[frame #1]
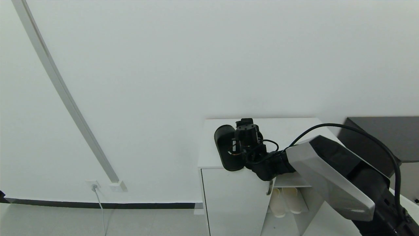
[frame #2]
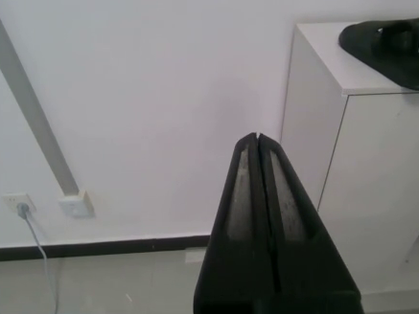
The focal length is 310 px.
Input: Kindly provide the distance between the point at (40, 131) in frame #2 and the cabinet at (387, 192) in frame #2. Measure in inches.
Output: 27.2
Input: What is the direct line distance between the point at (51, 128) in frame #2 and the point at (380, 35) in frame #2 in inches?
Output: 25.8
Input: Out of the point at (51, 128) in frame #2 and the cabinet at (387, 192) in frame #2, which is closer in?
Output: cabinet at (387, 192) in frame #2
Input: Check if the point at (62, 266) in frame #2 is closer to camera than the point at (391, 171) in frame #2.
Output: No
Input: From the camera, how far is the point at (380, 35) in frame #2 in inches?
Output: 15.1
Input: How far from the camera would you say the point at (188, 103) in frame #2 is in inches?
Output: 26.6
